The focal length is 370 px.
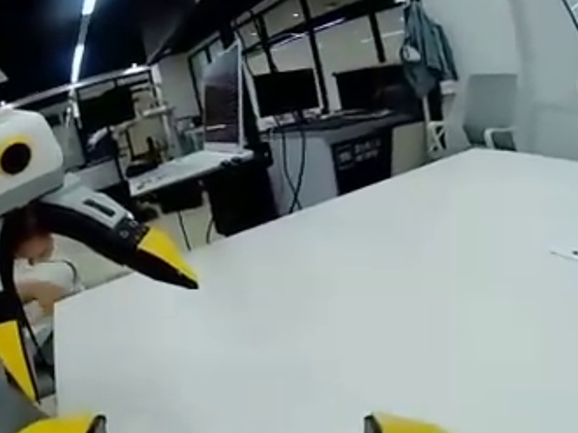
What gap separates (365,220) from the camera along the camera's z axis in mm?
622

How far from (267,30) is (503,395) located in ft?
15.62

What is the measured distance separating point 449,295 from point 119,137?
3724 mm

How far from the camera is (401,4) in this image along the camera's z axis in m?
2.90

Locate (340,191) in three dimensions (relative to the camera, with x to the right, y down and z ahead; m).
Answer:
(0.304, -0.144, 2.163)

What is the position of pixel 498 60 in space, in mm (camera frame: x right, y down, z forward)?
(1300, -945, 1855)

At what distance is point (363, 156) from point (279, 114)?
0.77 m

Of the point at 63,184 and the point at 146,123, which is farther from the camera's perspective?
the point at 146,123

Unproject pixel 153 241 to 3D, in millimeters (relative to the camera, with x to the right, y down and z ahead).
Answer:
(-90, 16, 236)

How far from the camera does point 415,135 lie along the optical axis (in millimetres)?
2278

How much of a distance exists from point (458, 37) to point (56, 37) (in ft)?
12.96

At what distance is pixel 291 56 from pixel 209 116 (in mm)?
3604

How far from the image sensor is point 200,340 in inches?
14.13

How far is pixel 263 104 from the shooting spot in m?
2.55

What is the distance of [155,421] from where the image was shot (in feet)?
0.83

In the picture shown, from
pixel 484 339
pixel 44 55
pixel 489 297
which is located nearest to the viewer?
pixel 484 339

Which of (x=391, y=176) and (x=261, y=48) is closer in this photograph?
(x=391, y=176)

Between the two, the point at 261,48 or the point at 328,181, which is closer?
the point at 328,181

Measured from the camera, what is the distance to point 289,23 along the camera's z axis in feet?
13.08

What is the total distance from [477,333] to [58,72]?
513.3 centimetres

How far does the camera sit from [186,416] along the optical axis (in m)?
0.26

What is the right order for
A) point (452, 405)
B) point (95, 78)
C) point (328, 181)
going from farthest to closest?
point (95, 78) → point (328, 181) → point (452, 405)

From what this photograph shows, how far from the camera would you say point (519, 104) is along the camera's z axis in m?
1.76
